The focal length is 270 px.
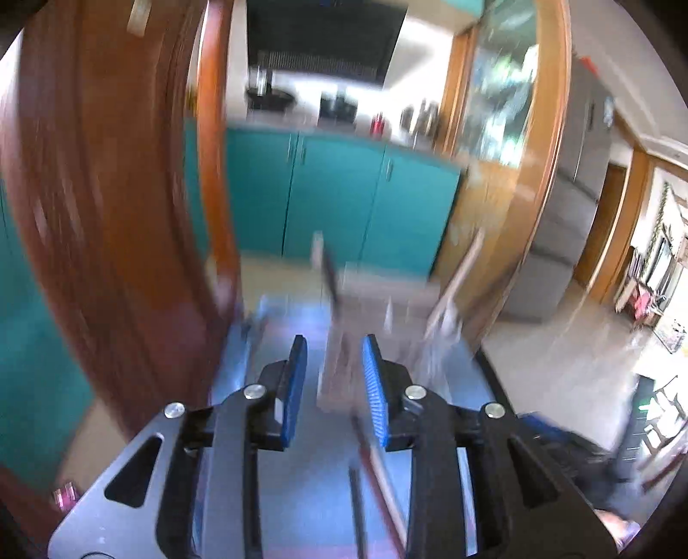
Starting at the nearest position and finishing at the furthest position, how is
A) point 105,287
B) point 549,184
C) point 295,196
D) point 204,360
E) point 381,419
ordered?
1. point 381,419
2. point 105,287
3. point 204,360
4. point 549,184
5. point 295,196

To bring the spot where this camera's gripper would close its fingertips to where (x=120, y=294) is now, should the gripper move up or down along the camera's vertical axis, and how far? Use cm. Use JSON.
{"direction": "up", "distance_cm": 2.4}

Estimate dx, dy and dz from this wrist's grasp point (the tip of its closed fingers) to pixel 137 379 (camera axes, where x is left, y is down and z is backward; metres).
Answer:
(0.131, 0.033, -0.002)

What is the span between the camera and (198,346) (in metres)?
0.241

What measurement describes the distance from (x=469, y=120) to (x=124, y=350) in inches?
64.79

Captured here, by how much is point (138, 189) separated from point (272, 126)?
1.140 m

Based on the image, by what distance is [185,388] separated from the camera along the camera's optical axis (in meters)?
0.200

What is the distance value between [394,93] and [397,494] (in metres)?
1.890

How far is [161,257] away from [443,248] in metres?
1.395

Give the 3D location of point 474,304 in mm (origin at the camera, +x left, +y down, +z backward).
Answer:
(-589, 107, -979)

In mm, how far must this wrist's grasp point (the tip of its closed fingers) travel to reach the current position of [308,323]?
314

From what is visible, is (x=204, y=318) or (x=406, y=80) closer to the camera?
(x=204, y=318)

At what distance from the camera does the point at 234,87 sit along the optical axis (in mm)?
1328

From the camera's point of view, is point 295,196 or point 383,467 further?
point 295,196

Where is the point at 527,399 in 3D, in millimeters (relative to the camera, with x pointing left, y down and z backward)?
(-906, 563, -882)

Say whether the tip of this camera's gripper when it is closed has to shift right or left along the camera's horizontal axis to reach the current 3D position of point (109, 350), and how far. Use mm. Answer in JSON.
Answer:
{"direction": "left", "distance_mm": 131}

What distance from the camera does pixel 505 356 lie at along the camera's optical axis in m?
1.136

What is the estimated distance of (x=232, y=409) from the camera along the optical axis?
6.7cm

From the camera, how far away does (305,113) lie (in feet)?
4.703

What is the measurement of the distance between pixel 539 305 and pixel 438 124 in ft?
4.444

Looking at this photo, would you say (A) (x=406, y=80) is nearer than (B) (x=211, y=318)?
No

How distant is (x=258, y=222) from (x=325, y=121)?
659mm

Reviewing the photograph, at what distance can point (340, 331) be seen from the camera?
244mm

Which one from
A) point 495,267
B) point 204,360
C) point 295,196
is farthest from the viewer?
point 295,196

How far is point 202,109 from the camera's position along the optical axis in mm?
232

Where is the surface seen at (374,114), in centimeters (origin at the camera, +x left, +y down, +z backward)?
(-27.2, -105.5, -145.2)

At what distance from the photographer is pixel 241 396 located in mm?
74
